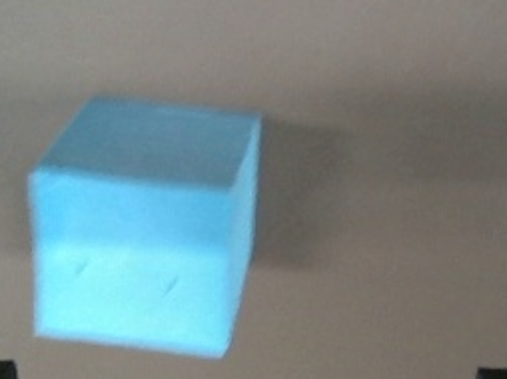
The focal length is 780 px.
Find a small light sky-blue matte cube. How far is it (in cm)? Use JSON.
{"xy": [144, 190], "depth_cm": 21.9}
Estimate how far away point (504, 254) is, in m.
0.288
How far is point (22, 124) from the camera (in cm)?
27.7
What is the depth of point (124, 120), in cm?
25.7
